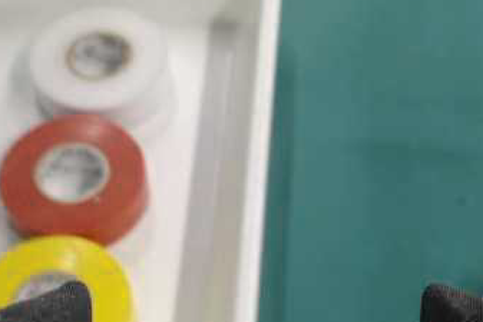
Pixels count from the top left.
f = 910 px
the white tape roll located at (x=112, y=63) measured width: 8.0 centimeters.
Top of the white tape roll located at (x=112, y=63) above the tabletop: 1.9 centimeters.
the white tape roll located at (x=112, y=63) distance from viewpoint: 50.0 centimeters.
